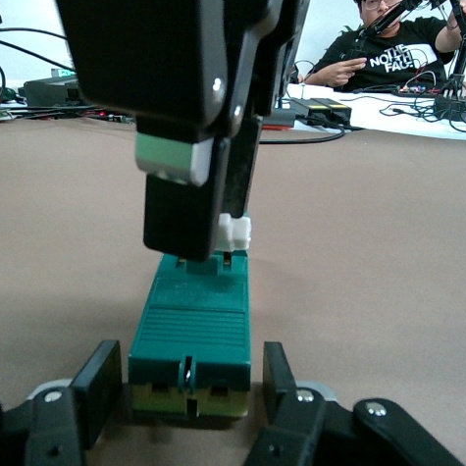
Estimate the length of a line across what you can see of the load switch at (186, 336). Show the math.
Real size ≈ 4.3 cm
Opposite edges: (134, 338), (250, 335)
Size in pixels = sqrt((250 - 134)^2 + (338 - 335)^2) = 116 px
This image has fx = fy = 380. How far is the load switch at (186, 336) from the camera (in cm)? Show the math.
Depth = focal length * real size / size in pixels = 380 * 4.3 / 116 = 14.1 cm
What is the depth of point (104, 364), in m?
0.136
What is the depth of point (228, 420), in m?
0.141
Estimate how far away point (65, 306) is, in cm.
19.9
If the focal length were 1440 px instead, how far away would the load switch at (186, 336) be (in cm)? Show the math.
Depth = focal length * real size / size in pixels = 1440 * 4.3 / 116 = 53.4 cm
